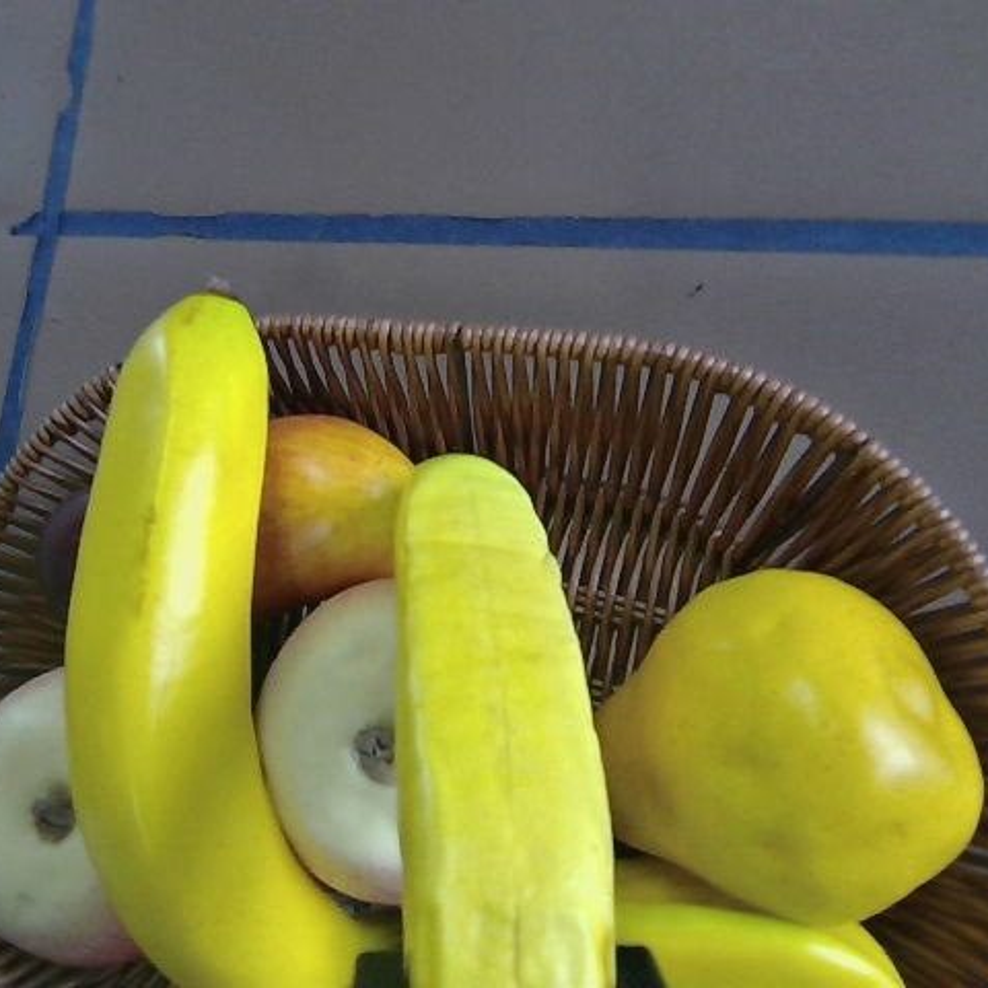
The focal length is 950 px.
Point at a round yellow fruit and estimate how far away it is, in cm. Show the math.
Location: (791, 752)
Edges: (728, 890), (871, 598)
Span in pixels = sqrt((871 - 728)**2 + (890 - 598)**2) = 325 px
True span ~ 7.1 cm
Distance = focal length * true span / span in pixels = 950 * 7.1 / 325 = 20.8 cm
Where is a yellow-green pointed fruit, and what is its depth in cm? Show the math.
Location: (499, 760)
Edges: (395, 727), (591, 718)
Span in pixels = sqrt((591 - 395)**2 + (727 - 718)**2) = 196 px
True span ~ 2.7 cm
Distance = focal length * true span / span in pixels = 950 * 2.7 / 196 = 13.1 cm
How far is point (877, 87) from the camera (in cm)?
28.0
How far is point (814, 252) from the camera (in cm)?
27.9
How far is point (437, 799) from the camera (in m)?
0.12
